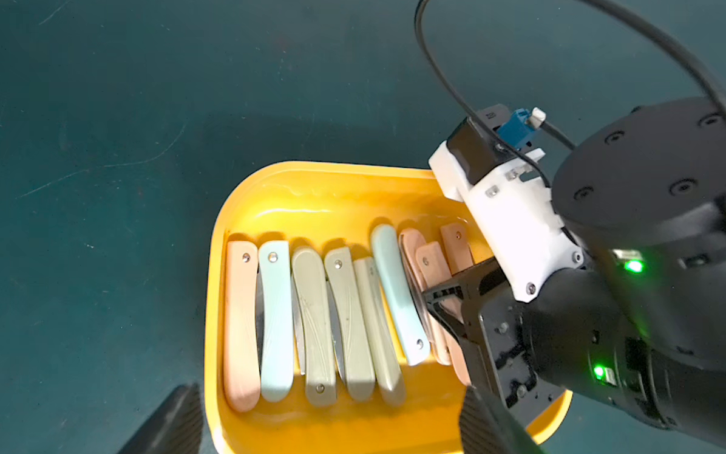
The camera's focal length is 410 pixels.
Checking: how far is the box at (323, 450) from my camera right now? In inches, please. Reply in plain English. It's about 9.7 in away.
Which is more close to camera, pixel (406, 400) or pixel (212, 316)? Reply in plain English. pixel (212, 316)
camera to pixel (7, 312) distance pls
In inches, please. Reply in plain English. Roughly 8.9 in.
